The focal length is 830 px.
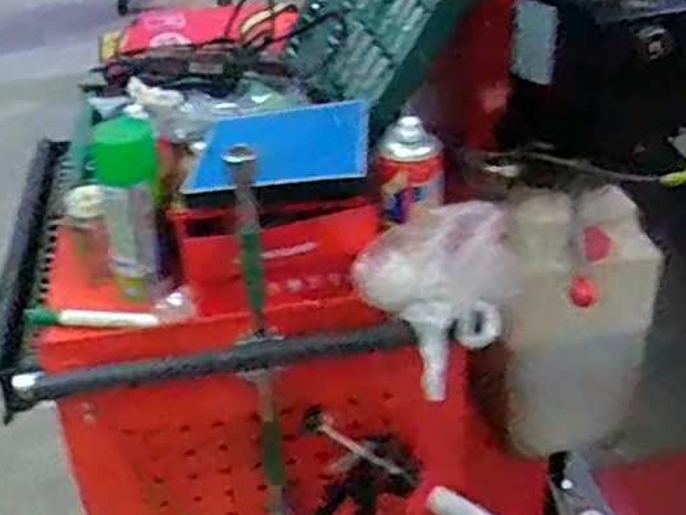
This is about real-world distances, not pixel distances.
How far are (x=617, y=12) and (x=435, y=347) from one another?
0.375 metres

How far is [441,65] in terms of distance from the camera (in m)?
1.037

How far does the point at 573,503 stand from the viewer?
1647 millimetres

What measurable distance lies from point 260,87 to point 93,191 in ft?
1.168

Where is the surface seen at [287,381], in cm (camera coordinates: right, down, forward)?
(-6.1, 13.1, 91.0)

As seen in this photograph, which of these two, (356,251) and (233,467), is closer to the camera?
(356,251)

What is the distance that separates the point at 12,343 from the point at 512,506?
69.0 cm

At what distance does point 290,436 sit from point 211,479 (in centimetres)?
11.5

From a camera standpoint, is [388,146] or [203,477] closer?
[388,146]

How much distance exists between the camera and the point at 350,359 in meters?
0.919

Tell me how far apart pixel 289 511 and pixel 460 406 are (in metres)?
0.245

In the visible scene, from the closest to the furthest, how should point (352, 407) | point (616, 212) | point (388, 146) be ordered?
1. point (388, 146)
2. point (352, 407)
3. point (616, 212)

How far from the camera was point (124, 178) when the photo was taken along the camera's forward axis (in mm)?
826

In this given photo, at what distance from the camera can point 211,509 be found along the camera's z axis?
39.65 inches

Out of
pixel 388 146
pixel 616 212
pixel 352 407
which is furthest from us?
pixel 616 212

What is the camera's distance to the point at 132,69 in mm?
1164

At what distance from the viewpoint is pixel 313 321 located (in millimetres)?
870

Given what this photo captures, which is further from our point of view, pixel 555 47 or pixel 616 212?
pixel 616 212

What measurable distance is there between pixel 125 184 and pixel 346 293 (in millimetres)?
258

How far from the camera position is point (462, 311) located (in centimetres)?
80.8

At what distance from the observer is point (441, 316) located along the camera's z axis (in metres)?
0.806

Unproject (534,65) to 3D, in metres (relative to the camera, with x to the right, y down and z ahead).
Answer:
(0.218, -0.220, 0.949)

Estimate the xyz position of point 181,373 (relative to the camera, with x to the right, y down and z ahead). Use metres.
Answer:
(-0.169, 0.120, 0.875)
